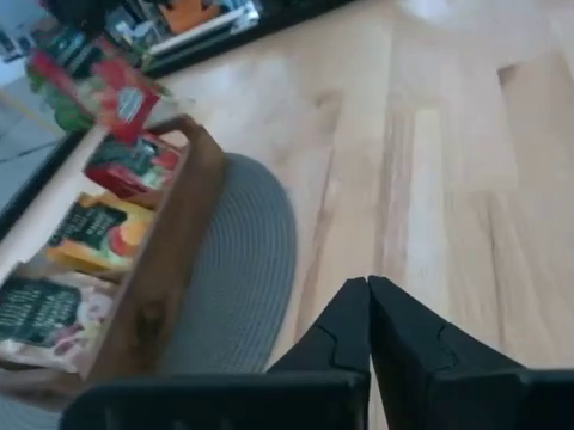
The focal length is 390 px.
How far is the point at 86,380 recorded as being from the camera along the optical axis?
23.5cm

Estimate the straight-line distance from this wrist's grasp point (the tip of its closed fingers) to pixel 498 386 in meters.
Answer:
0.070

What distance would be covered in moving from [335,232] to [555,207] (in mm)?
140

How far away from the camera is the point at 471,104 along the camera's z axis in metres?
0.291

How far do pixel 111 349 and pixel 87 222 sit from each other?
0.382 feet

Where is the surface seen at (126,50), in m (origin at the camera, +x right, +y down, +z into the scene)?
(-0.121, -0.125, 0.308)

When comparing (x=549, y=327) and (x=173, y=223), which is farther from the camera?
(x=173, y=223)

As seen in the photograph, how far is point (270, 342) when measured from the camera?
0.822 feet

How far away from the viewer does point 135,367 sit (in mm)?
261

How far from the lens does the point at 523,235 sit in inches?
8.12

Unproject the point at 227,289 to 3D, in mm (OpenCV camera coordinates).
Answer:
(-43, 56, 296)

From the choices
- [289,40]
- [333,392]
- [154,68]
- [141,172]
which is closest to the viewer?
[333,392]

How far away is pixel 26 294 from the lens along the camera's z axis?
0.268m

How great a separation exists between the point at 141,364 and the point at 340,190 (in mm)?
186

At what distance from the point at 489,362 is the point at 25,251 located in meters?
0.553

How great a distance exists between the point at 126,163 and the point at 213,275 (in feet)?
0.403

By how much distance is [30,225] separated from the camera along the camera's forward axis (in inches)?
21.07

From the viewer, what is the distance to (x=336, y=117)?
1.212ft

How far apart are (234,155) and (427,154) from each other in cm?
20.6

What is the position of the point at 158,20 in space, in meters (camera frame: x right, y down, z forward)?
(-0.221, -0.338, 0.700)

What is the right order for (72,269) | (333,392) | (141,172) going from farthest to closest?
(141,172) → (72,269) → (333,392)

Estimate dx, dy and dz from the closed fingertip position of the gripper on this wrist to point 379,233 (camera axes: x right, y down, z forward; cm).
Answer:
(4.1, -0.8, 15.0)

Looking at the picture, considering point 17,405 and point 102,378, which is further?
point 17,405

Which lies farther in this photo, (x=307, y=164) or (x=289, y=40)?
(x=289, y=40)

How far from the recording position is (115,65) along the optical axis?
1.003 ft

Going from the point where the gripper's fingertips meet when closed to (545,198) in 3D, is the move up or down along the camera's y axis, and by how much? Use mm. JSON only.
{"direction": "up", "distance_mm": 30}

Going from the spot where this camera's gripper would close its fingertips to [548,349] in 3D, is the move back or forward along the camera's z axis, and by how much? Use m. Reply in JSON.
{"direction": "forward", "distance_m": 0.061}
